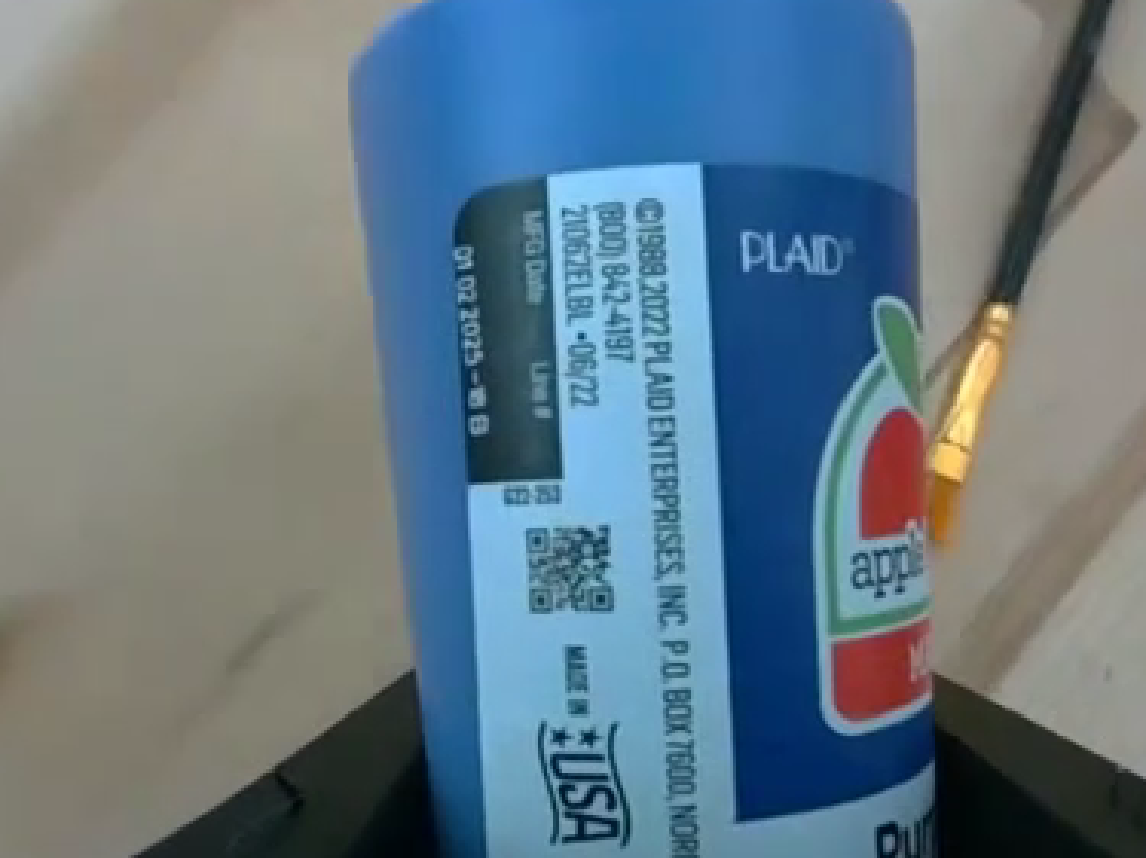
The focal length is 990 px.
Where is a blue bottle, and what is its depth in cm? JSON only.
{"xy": [634, 111], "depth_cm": 6.3}
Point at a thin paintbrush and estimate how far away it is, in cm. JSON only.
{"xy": [951, 453], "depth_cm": 16.5}
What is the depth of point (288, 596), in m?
0.15
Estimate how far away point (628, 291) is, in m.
0.06
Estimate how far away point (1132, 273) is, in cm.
17.5
